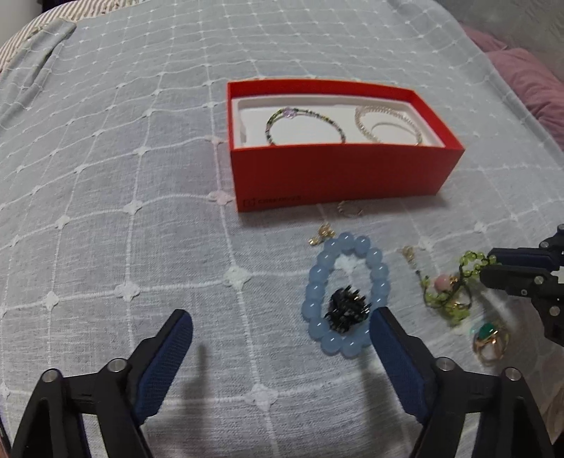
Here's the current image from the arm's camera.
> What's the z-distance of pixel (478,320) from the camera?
About 0.140 meters
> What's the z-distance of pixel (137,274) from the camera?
About 0.148 meters
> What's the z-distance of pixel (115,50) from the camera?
About 0.435 meters
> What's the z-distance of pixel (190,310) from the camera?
About 0.140 meters
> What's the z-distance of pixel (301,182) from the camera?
About 0.169 meters
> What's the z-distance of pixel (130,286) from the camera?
About 0.143 meters
